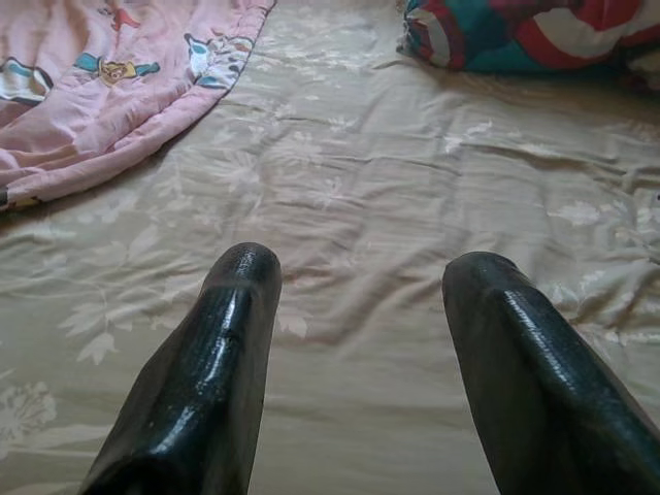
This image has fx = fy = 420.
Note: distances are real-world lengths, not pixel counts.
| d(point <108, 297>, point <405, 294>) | 306 mm |
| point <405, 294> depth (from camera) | 458 mm |
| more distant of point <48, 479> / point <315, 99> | point <315, 99> |
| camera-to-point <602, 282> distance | 506 mm |
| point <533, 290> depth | 76 mm |
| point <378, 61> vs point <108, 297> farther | point <378, 61> |
